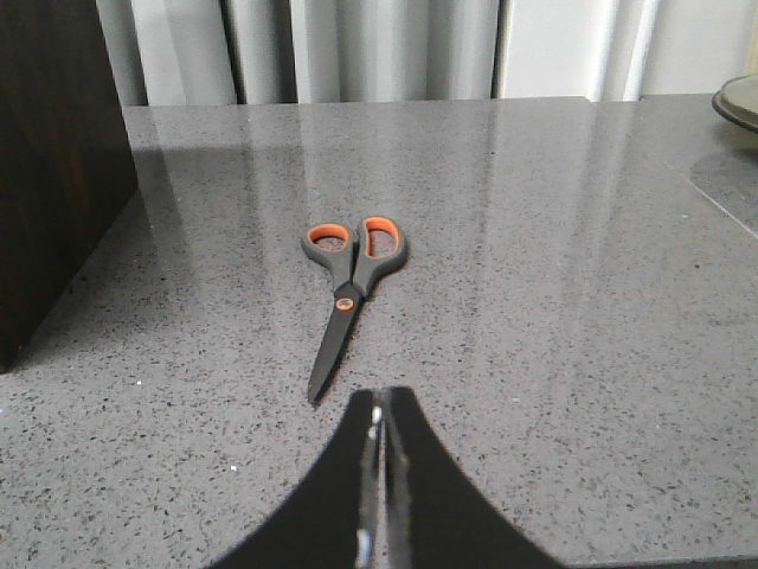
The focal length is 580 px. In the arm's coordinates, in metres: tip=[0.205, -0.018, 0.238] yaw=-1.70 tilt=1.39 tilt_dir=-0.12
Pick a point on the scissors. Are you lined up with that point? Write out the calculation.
Scissors: at (357, 267)
Where the gripper would land, going straight down: below the picture
Error right in the picture: about -0.021 m
Error up in the picture: about 0.260 m
Picture right, in the arm's axes = (cos(yaw), sin(yaw)) = (cos(-1.70), sin(-1.70)) = (-0.129, -0.992)
Picture up, in the arm's axes = (-sin(yaw), cos(yaw)) = (0.992, -0.129)
Move = error right * picture right + error up * picture up = -0.021 * (-0.129, -0.992) + 0.260 * (0.992, -0.129) = (0.261, -0.013) m
Goal = tip + move = (0.205, -0.018) + (0.261, -0.013) = (0.466, -0.031) m
Length of the move = sqrt(0.261^2 + (-0.013)^2) = 0.261 m
Lined up (within 0.02 m)? 0.261 >= 0.02, so no
